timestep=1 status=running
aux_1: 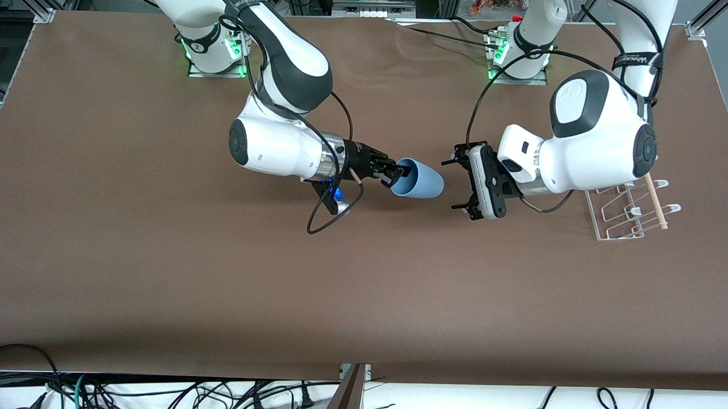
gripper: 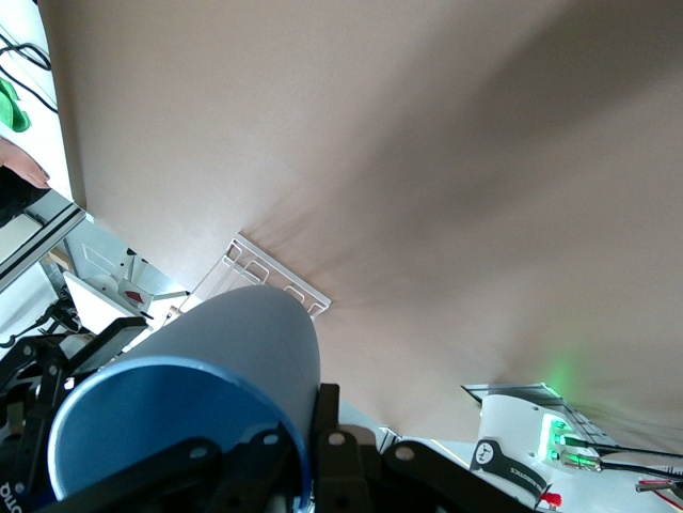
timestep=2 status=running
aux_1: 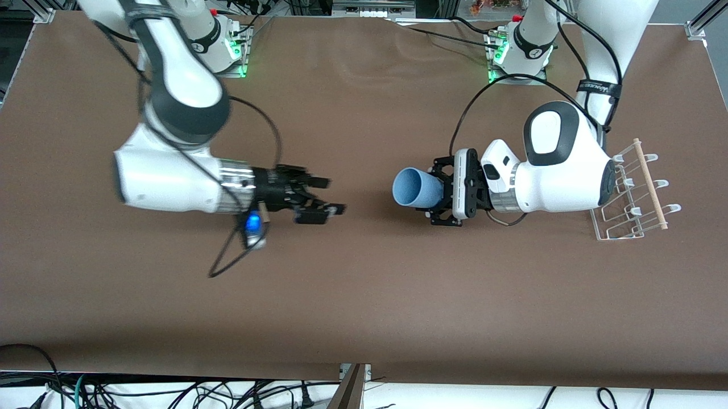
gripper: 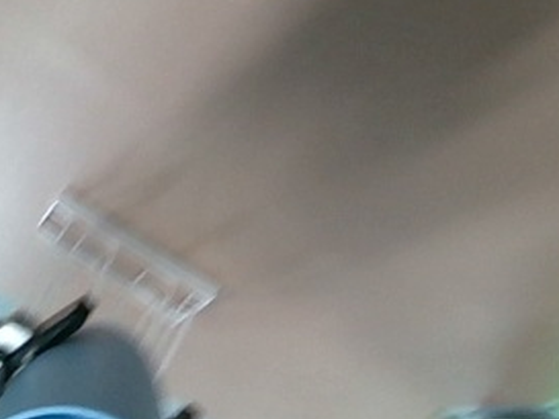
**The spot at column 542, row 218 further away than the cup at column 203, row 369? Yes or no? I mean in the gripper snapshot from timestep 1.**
Yes

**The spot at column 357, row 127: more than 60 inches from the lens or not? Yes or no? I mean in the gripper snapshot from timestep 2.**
No

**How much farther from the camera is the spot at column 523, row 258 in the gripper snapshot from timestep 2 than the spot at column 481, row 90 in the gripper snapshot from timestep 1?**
12.7 inches

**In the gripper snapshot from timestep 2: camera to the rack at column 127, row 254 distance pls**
About 38.4 inches

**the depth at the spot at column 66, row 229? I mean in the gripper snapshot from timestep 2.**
About 38.9 inches

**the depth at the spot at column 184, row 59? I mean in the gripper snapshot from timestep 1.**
About 19.6 inches

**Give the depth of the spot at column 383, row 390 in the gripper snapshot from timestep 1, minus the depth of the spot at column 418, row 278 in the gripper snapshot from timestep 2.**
11.5 inches

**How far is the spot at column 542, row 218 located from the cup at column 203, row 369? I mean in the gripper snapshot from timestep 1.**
About 16.1 inches

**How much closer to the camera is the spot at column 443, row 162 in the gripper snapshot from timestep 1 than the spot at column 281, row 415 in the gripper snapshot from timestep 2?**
32.6 inches

